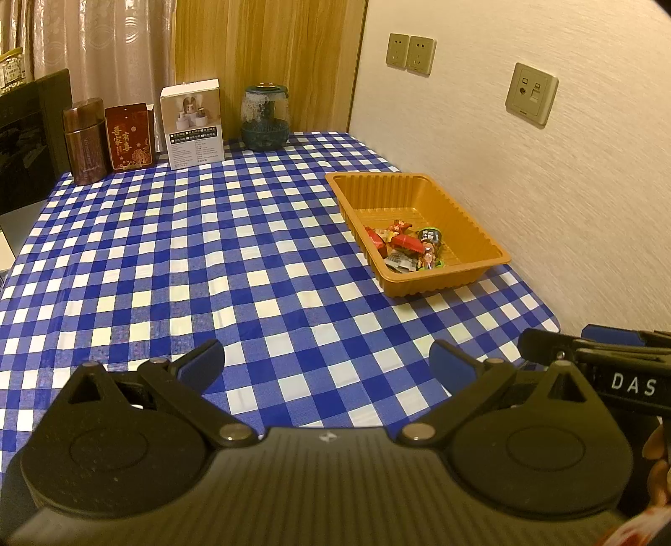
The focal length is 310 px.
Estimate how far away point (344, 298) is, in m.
0.405
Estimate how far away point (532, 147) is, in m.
0.399
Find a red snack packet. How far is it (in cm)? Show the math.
Pixel: (411, 243)
Endpoints: (393, 238), (424, 247)
Apparent size = sqrt((424 - 393)^2 + (247 - 238)^2) = 32 px
True size: about 4.8 cm
Distance = focal length * true size / apparent size = 310 * 4.8 / 32 = 46.5 cm
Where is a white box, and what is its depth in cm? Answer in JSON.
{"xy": [189, 107], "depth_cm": 57.3}
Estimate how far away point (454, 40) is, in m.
0.465
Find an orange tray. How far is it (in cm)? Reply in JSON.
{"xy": [373, 200], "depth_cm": 57.5}
